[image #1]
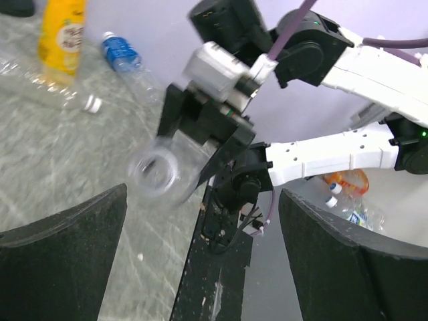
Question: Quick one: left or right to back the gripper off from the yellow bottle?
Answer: right

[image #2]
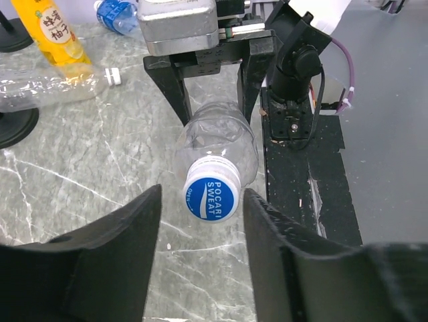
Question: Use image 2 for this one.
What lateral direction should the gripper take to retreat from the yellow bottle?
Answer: right

